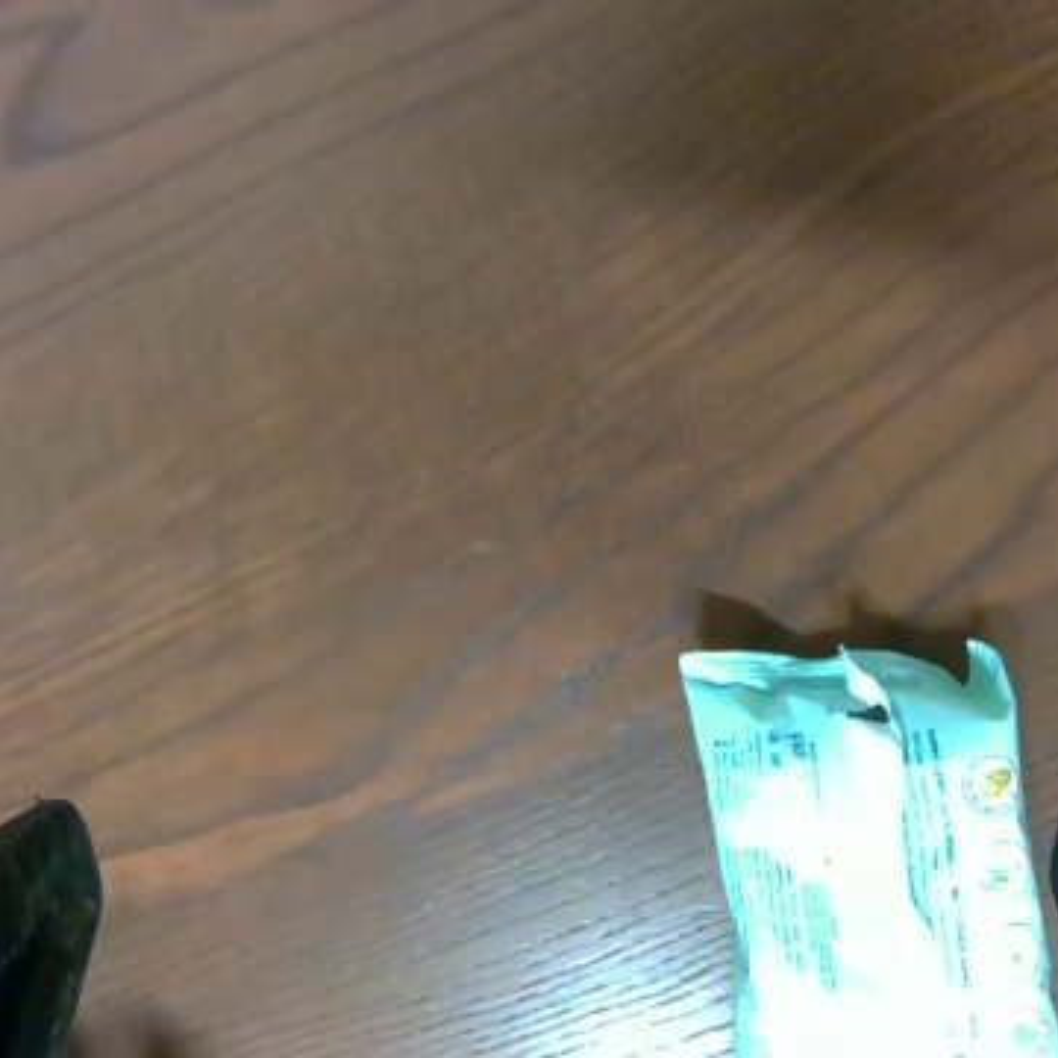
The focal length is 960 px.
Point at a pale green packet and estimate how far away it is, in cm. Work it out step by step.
Position in the image: (859, 750)
Edges: (723, 877), (1023, 833)
Size in pixels = √((1023 - 723)² + (877 - 833)²) = 303 px
True size ≈ 6.8 cm
Depth = focal length · true size / size in pixels = 960 · 6.8 / 303 = 21.5 cm
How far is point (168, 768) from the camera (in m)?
0.298
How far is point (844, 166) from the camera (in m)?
0.249
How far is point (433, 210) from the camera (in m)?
0.280
